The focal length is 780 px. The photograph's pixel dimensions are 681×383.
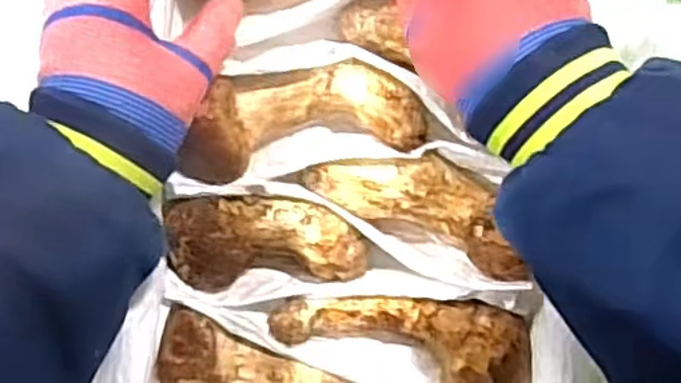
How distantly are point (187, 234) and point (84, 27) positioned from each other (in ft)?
0.368

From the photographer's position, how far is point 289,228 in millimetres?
386

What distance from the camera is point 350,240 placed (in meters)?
0.391

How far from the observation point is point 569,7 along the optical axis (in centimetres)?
32.3

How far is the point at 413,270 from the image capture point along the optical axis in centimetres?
39.2

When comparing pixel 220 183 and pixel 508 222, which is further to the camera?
pixel 220 183

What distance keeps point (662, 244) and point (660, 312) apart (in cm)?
2.4

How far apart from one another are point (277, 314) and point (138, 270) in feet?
0.333

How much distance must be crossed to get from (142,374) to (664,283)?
0.238 metres

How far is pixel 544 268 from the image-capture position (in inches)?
12.35

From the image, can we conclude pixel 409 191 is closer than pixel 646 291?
No

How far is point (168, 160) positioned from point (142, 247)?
4.2cm

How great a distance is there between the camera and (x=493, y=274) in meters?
0.380

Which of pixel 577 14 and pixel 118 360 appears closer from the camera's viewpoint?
pixel 577 14

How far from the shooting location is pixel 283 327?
0.397 metres

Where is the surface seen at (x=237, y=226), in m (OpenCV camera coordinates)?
(-0.050, 0.016, 0.385)

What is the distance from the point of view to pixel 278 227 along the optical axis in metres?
0.386

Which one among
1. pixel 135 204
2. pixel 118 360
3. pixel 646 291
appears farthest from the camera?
pixel 118 360

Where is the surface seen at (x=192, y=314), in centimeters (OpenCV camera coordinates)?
(-7.2, 5.9, 39.3)

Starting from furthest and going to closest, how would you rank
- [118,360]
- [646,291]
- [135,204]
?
[118,360], [135,204], [646,291]

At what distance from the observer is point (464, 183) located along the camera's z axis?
1.286 ft

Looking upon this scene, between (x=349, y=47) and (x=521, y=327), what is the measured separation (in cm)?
16.2

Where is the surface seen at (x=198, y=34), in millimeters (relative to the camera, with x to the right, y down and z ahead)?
(-64, -71, 349)
